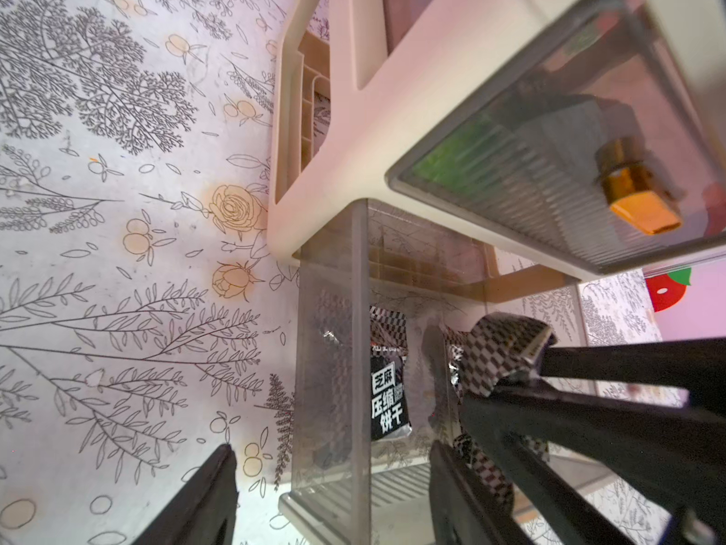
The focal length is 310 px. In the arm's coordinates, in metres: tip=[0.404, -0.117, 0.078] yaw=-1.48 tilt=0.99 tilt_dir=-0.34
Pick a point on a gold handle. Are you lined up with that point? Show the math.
Gold handle: pixel (635, 198)
Where the gripper would land if lowered straight down: (265, 441)
Offset right in the image ≈ 0.075 m
Offset up in the image ≈ 0.074 m
Image right, in the arm's axes = (cos(yaw), sin(yaw)) = (cos(-1.48), sin(-1.48)) = (0.091, -0.996)
Image up, in the arm's axes = (-sin(yaw), cos(yaw)) = (0.996, 0.091)
Move = offset right × image right + offset up × image up = 0.075 × (0.091, -0.996) + 0.074 × (0.996, 0.091) = (0.081, -0.068) m
New position = tip + move = (0.404, -0.117) + (0.081, -0.068) = (0.485, -0.185) m
Length of the move = √(0.081² + (-0.068)²) = 0.106 m
Lined up (within 0.02 m)? 0.106 ≥ 0.02, so no
